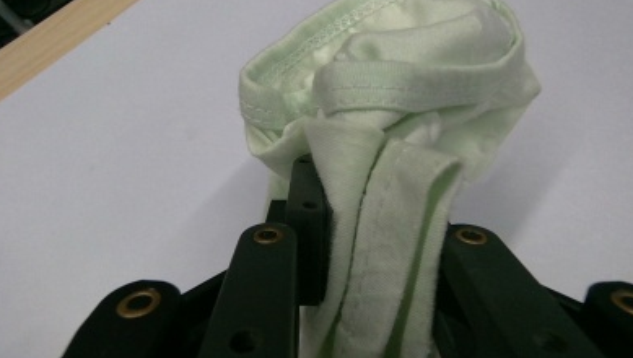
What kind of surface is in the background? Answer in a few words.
A plain whitish surface
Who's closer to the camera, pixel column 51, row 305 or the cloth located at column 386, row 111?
That's the cloth located at column 386, row 111.
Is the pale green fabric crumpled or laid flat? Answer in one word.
Crumpled
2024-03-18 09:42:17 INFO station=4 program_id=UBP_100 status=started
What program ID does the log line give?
The program ID in the log line is UBP_100.
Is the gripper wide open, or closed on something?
The gripper is closed on the fabric between its fingers.
